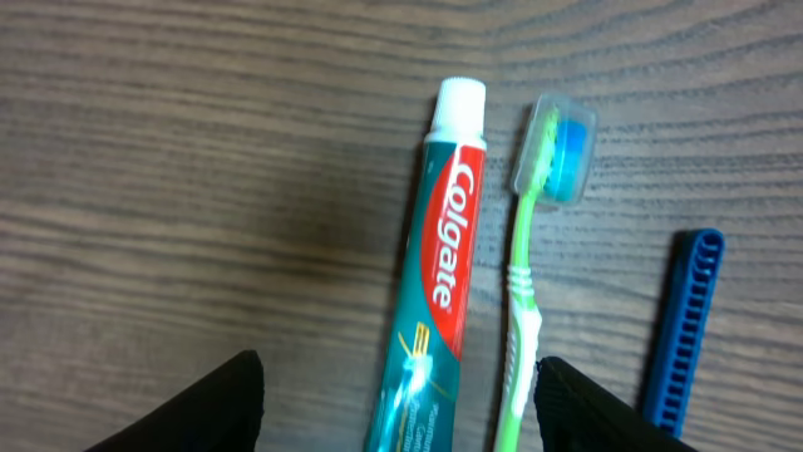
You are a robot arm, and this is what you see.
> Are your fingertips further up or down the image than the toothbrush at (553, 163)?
down
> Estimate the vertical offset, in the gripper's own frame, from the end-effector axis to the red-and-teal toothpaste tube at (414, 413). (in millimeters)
down: 43
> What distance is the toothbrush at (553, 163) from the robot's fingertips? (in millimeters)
84
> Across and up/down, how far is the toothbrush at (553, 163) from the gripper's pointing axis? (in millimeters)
right: 50, up: 32
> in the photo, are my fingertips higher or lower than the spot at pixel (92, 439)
higher
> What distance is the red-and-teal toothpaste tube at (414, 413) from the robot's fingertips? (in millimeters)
49
